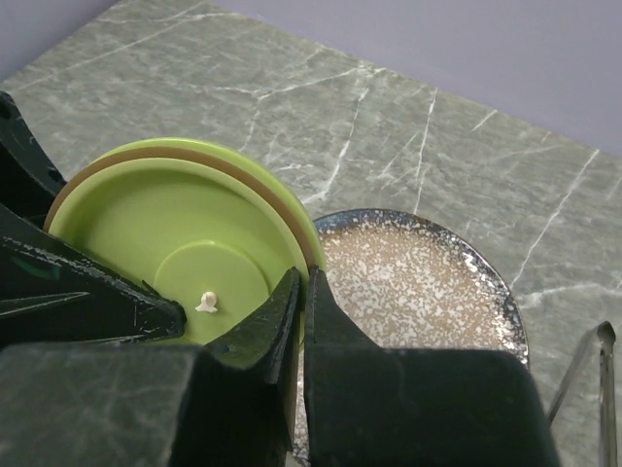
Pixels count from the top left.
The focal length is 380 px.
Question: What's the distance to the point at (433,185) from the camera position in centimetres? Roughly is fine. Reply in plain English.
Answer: Its depth is about 48 cm.

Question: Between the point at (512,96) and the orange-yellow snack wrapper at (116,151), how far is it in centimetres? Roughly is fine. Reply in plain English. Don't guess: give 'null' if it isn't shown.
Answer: null

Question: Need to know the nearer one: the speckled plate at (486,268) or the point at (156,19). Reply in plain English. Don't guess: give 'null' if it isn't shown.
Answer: The speckled plate at (486,268) is in front.

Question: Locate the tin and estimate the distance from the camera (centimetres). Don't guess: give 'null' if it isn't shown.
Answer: null

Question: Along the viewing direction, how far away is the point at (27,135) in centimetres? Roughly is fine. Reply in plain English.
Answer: Somewhere near 17 cm.

